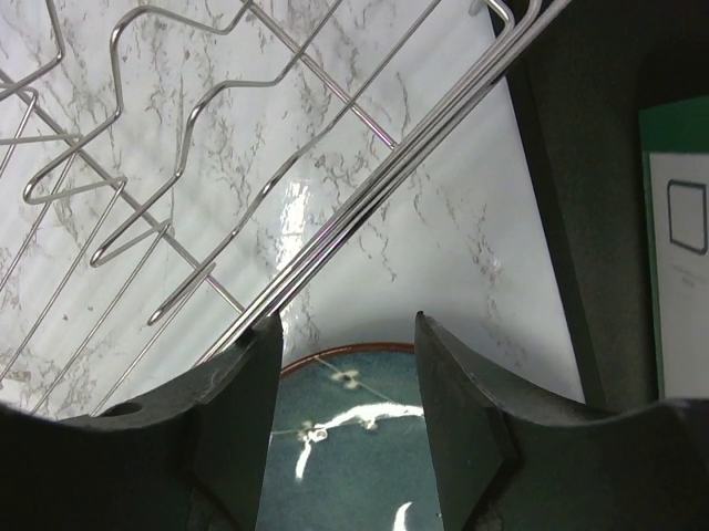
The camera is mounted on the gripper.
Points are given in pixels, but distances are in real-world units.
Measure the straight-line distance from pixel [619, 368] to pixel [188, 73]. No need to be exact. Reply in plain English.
As the crow flies, pixel [619, 368] to pixel [188, 73] is 256 mm.
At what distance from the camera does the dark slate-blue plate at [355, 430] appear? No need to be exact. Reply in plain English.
The picture puts the dark slate-blue plate at [355, 430] at a depth of 239 mm.
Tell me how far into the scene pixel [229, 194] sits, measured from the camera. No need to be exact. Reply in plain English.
In this image, the depth of pixel [229, 194] is roughly 230 mm.
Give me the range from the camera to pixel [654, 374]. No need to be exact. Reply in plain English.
Along the camera's viewing axis, pixel [654, 374] is 198 mm out.
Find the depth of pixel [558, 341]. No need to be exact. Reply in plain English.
Looking through the camera, pixel [558, 341] is about 210 mm away.
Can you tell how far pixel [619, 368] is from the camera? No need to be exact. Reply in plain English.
The estimated depth of pixel [619, 368] from the camera is 202 mm.
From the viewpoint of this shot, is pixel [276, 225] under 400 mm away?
Yes
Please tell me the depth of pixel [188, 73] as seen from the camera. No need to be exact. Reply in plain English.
From the lens, pixel [188, 73] is about 219 mm away.
